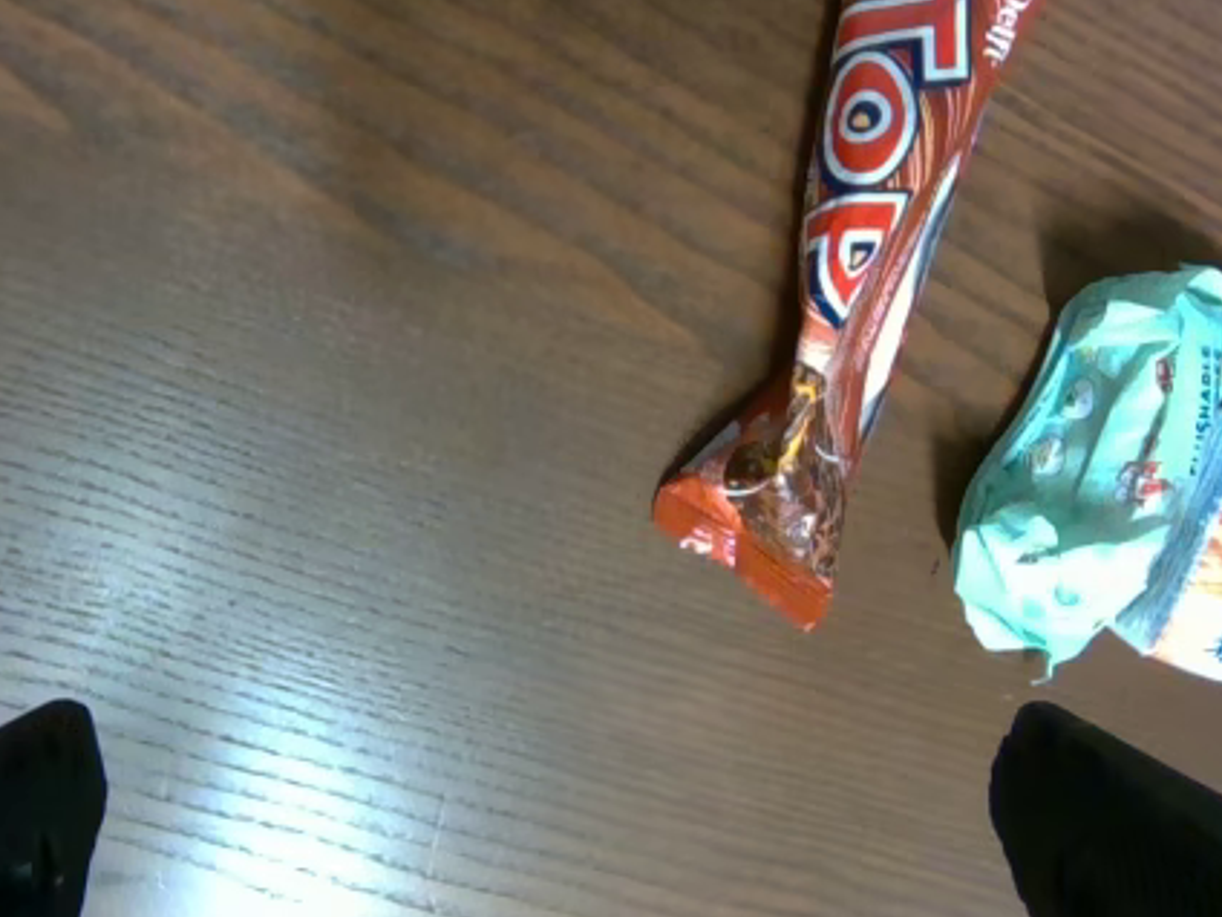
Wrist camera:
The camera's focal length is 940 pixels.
Prompt: Find the distance between the teal packet at 1079,488 and the camera.
Response: 24.2 centimeters

